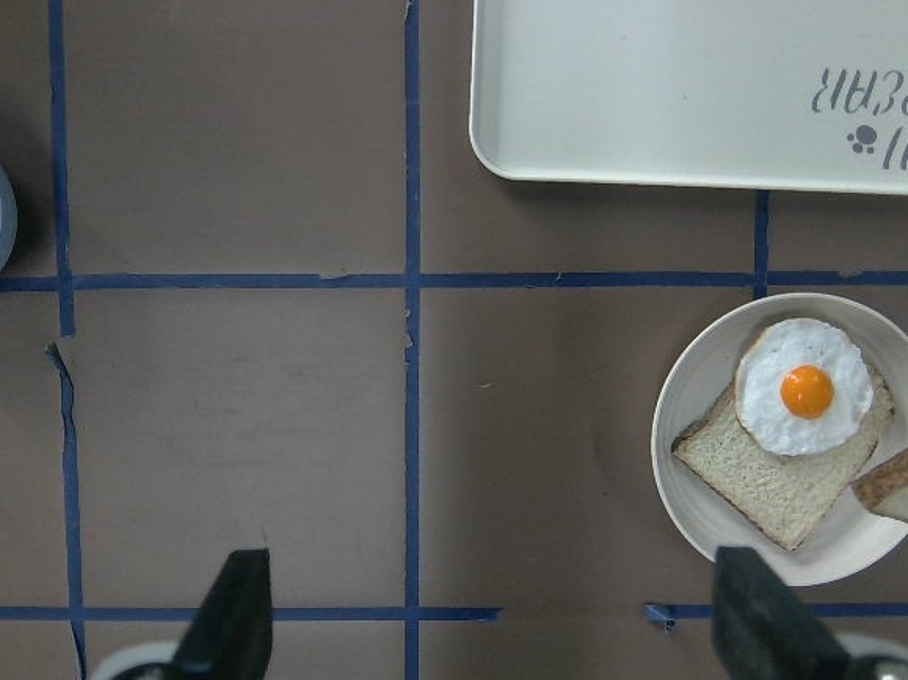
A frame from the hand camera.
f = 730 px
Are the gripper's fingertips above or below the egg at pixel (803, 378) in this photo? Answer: In the photo, the gripper's fingertips are below the egg at pixel (803, 378).
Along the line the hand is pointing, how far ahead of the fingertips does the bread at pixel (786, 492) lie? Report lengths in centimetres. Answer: Around 32.6 centimetres forward.
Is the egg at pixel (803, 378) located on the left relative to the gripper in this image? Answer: Nope
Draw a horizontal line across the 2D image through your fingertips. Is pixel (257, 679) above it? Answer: Nope.
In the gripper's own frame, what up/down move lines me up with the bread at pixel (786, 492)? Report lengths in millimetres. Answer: Go 106 millimetres down.
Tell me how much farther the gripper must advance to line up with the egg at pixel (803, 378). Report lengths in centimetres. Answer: About 31.9 centimetres.
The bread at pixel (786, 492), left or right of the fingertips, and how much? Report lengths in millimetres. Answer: My estimate is 228 millimetres right.
